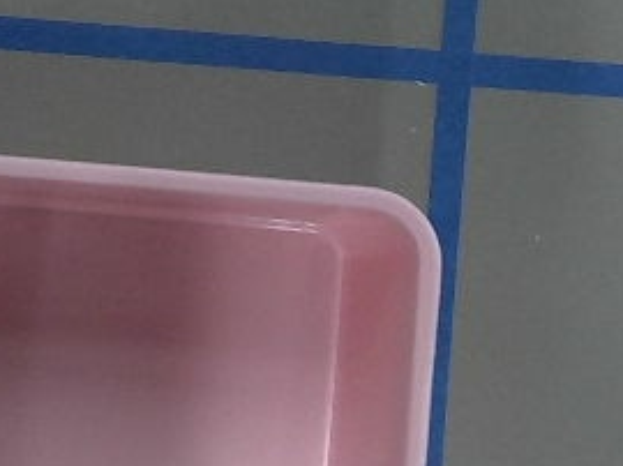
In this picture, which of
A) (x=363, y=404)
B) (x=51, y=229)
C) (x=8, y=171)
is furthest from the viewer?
(x=51, y=229)

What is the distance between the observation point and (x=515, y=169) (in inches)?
13.07

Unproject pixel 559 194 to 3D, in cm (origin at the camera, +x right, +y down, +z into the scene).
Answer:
(7.6, -1.2, 33.3)

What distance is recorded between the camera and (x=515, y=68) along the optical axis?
1.086 feet

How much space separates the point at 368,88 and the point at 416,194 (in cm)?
3.6

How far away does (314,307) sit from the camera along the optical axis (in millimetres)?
327

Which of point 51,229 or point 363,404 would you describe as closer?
point 363,404

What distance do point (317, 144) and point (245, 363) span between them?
0.070 m

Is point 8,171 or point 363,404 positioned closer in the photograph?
point 8,171

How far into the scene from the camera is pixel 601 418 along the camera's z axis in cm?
33.6

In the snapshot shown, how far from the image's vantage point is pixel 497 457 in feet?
1.096

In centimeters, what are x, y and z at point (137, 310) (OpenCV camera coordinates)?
(-5.3, 2.3, 32.4)

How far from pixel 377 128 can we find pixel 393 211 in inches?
4.27

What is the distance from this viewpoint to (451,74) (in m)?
0.330

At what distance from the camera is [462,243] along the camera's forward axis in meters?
0.332

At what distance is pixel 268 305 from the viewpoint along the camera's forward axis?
326mm

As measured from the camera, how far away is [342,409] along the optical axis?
0.323 meters

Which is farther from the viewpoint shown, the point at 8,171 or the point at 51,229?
the point at 51,229

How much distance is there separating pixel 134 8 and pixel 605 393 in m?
0.186

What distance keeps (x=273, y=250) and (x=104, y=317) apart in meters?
0.055

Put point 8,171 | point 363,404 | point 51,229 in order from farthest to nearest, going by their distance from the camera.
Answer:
1. point 51,229
2. point 363,404
3. point 8,171

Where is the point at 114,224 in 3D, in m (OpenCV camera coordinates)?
(-0.060, -0.002, 0.322)

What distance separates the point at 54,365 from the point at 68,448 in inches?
1.00
